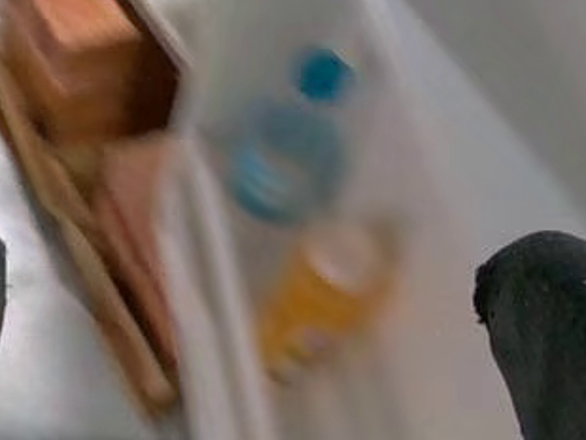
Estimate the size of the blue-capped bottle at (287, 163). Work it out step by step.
Actual span ≈ 9.9 cm
Edges: (282, 224), (296, 70)
Apparent span = √((296 - 282)² + (224 - 70)²) = 155 px
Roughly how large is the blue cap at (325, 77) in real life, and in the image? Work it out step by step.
Actual span ≈ 2.8 cm
Edges: (300, 65), (346, 87)
Apparent span = √((346 - 300)² + (87 - 65)²) = 51 px
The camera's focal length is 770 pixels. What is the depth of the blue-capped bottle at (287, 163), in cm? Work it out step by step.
Distance from the camera = focal length × actual span / apparent span = 770 × 9.9 / 155 = 49.2 cm
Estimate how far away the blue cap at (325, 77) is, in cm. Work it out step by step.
Distance from the camera = focal length × actual span / apparent span = 770 × 2.8 / 51 = 42.3 cm
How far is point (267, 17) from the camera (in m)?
0.423
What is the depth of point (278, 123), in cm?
46.4
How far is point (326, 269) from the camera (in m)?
0.420
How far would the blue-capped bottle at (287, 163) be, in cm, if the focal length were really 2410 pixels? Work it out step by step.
Distance from the camera = focal length × actual span / apparent span = 2410 × 9.9 / 155 = 153.9 cm
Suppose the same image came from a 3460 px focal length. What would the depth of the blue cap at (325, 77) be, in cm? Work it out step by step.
Distance from the camera = focal length × actual span / apparent span = 3460 × 2.8 / 51 = 190.0 cm
